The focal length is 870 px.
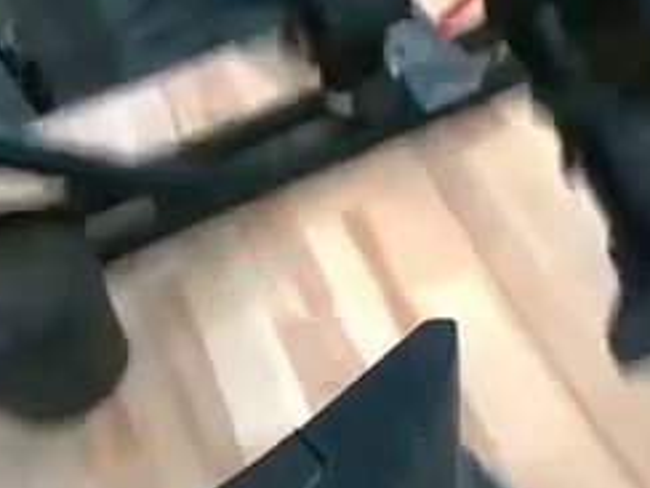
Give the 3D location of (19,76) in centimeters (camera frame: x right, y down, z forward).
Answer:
(-57.2, -32.7, 182.1)

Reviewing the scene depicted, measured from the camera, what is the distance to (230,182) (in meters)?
0.642

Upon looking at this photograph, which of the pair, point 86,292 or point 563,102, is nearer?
point 563,102

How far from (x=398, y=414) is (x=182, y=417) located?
0.495 metres

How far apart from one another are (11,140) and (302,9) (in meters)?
0.193

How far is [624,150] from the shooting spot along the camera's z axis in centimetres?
32.2

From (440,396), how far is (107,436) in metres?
0.510

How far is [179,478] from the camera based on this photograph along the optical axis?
53.1 centimetres

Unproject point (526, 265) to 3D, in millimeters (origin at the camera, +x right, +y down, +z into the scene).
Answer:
(133, 14, 557)

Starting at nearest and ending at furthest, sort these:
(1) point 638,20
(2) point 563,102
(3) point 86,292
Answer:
(1) point 638,20, (2) point 563,102, (3) point 86,292

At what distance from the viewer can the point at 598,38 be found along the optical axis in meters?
0.291

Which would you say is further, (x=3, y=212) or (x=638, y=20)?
(x=3, y=212)

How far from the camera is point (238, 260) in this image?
0.628 meters

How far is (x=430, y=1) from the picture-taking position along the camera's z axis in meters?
0.758

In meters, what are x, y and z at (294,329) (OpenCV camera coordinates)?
(-0.016, 0.054, 0.577)

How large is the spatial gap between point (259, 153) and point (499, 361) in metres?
0.248

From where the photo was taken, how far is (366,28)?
575mm

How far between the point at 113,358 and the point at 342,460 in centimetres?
51.9

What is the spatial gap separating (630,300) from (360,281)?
30.2cm

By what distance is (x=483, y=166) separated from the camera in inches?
24.54

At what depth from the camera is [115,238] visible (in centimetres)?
64.6

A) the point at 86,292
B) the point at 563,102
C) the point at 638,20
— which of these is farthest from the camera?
the point at 86,292
